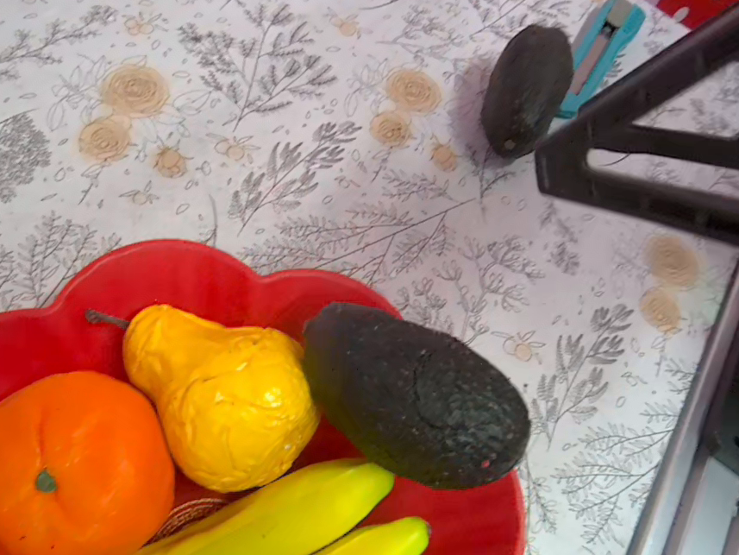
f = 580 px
Query: Suppose the orange at <61, 461> stays put and the bumpy yellow fruit at <222, 378> is blown away from it. Would the bumpy yellow fruit at <222, 378> drift to the right in the photo?
(A) yes
(B) no
Result: (A) yes
Query: In standard pixel coordinates, does the bumpy yellow fruit at <222, 378> have a smaller x-coordinate than the orange at <61, 461>?
(A) no
(B) yes
Result: (A) no
